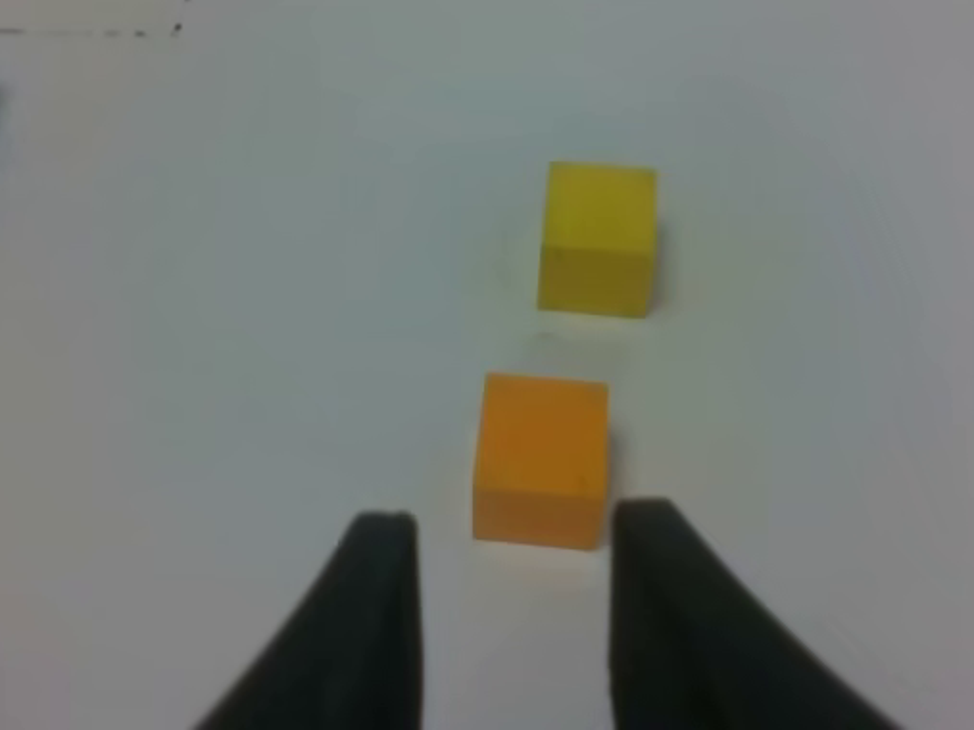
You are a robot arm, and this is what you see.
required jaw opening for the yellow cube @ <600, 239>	41 mm
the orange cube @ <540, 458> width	42 mm
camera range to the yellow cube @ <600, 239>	414 mm
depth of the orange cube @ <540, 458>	364 mm
